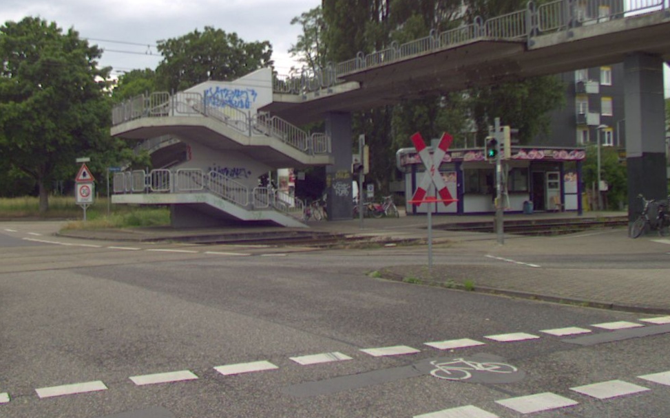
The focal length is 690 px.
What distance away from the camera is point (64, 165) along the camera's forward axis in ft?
145

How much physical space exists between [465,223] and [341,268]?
63.8 ft

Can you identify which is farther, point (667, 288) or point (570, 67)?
point (570, 67)

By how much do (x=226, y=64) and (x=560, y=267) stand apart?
44989 mm

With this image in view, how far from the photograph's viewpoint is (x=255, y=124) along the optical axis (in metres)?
30.1

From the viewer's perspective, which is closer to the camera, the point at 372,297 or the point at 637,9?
the point at 372,297

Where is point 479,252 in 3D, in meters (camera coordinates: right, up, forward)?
(3.41, -1.02, 17.75)

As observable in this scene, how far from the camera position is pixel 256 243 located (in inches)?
937

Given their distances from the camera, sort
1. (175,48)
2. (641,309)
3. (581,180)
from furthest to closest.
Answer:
(175,48), (581,180), (641,309)

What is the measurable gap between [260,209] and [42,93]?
79.8 feet

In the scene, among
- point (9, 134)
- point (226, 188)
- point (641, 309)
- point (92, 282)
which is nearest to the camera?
point (641, 309)

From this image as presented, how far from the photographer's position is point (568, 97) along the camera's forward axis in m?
69.6

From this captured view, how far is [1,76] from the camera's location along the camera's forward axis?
43476 millimetres

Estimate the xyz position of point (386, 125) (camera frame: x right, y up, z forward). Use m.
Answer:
(4.57, 7.65, 65.95)

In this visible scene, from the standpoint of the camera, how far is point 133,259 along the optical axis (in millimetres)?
17040

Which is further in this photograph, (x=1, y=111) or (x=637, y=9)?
(x=1, y=111)

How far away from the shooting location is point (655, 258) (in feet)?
51.7

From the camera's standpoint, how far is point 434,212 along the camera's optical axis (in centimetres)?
3565

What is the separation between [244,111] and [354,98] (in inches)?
191

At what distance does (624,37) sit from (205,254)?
517 inches

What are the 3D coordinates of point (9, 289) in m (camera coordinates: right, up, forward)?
(-5.35, -1.32, 10.68)

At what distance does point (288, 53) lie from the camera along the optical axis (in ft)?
257

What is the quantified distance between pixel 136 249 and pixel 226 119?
888 centimetres
